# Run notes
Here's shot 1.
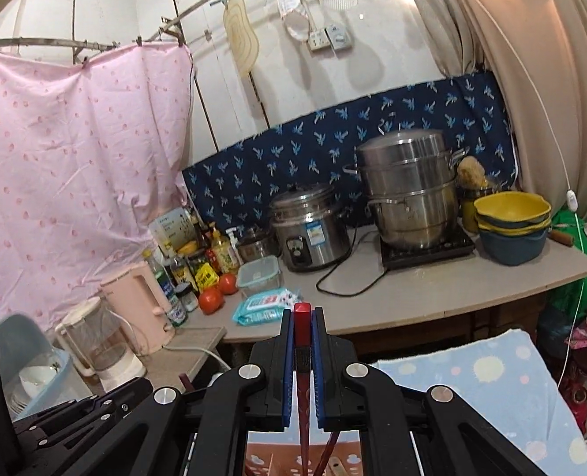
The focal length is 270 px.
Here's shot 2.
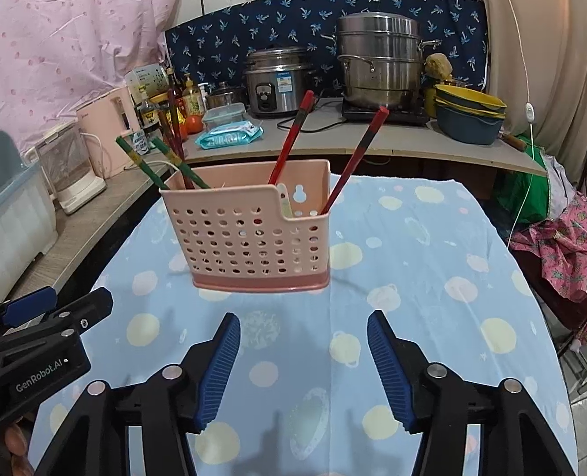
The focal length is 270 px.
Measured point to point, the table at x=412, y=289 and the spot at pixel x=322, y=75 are 1080 mm apart.
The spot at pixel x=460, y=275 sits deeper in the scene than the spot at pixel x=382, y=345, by 235 mm.
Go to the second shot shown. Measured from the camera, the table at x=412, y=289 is 321 mm away.
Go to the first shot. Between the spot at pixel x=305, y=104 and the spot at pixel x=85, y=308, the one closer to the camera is the spot at pixel x=85, y=308.
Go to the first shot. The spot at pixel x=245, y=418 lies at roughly 62 mm from the camera.
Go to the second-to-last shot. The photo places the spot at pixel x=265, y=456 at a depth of 245 mm.
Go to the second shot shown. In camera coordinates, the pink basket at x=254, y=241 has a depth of 298 mm.
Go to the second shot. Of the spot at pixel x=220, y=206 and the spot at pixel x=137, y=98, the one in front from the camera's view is the spot at pixel x=220, y=206.
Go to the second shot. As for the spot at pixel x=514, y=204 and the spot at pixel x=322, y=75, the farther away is the spot at pixel x=322, y=75.
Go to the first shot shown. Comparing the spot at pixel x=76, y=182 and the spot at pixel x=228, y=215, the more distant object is the spot at pixel x=228, y=215.
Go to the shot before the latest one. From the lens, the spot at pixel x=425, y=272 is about 692 mm away.
